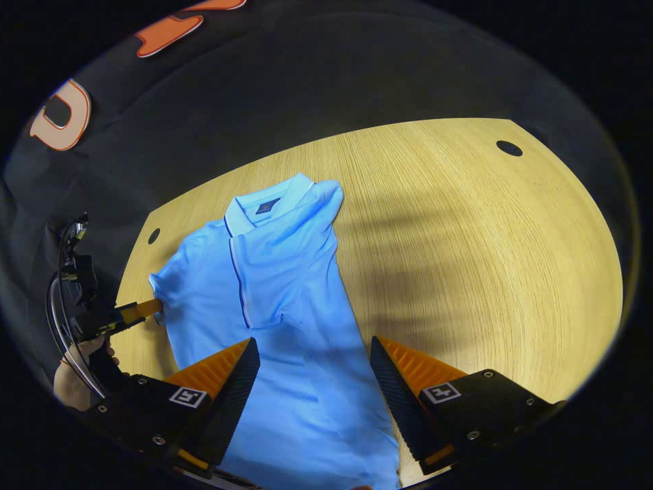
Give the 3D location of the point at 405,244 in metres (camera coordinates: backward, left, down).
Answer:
(-0.244, -0.093, -0.001)

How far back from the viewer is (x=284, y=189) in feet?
1.216

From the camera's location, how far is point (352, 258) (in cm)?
25.6

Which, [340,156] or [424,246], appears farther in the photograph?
[340,156]

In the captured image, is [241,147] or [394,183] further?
[241,147]

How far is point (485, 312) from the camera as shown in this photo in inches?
6.65

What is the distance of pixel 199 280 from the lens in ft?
1.037

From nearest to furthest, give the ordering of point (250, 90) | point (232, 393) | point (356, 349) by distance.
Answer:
point (232, 393) → point (356, 349) → point (250, 90)

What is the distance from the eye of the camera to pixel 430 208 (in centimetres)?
26.3

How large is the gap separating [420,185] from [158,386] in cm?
36.2

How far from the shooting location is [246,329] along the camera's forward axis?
232mm

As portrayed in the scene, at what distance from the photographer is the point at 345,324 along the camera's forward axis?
0.205 meters

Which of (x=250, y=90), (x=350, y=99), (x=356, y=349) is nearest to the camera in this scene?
(x=356, y=349)

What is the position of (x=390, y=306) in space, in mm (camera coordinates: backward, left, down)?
(-209, -67, 71)

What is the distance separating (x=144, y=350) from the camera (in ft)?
0.912

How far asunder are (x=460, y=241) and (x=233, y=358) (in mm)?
258

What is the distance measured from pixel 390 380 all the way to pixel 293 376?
0.444ft

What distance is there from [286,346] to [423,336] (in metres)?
0.142

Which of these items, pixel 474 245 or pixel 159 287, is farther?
pixel 159 287

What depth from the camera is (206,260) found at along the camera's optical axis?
33.5cm

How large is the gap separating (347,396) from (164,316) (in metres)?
0.347

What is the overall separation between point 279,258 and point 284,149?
13.85 inches

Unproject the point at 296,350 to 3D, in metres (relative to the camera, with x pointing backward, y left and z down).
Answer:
(-0.203, 0.030, 0.125)
